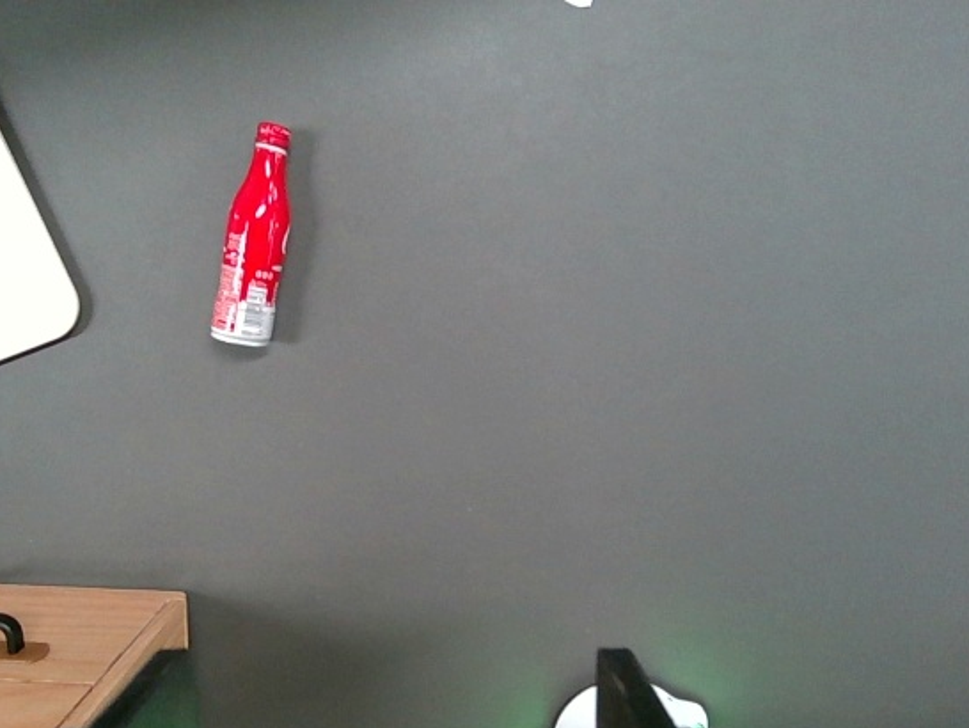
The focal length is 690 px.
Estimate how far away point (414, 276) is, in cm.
62.7
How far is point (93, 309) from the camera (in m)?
0.62
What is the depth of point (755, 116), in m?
0.60
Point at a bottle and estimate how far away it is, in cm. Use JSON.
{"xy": [254, 231], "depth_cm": 57.2}
